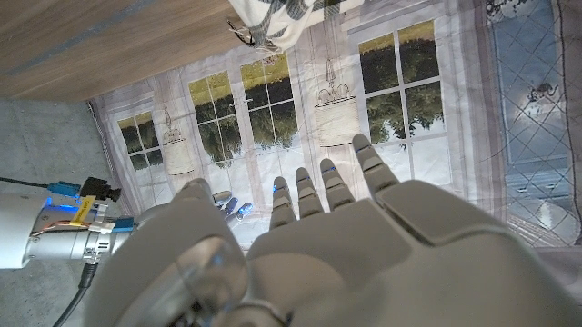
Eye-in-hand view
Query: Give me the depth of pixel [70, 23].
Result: The depth is 36.9 centimeters.
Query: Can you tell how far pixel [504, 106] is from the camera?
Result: Around 44.4 centimeters.
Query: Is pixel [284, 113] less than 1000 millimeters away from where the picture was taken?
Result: Yep
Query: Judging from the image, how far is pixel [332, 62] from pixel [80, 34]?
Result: About 55.1 centimeters apart.
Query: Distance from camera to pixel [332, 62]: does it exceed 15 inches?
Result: Yep
